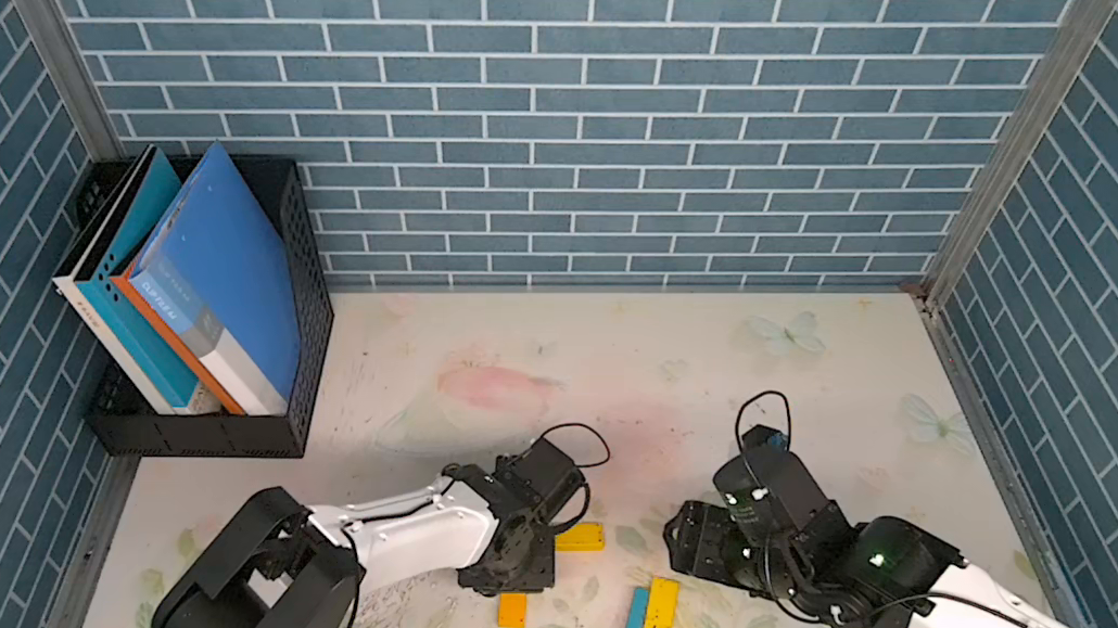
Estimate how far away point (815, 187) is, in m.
1.130
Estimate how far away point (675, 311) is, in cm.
123.2
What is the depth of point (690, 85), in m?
1.009
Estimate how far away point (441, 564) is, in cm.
63.6
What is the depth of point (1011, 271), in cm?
110.2
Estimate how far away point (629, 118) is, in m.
1.043
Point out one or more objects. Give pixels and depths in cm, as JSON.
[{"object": "teal long block", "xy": [636, 616], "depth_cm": 88.2}, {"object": "blue book", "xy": [221, 256], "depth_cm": 97.9}, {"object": "black mesh file basket", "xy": [122, 413], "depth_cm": 105.3}, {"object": "teal book", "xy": [88, 278], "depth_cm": 81.4}]
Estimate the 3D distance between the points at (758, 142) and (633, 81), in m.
0.202
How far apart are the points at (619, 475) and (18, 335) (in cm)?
72.6
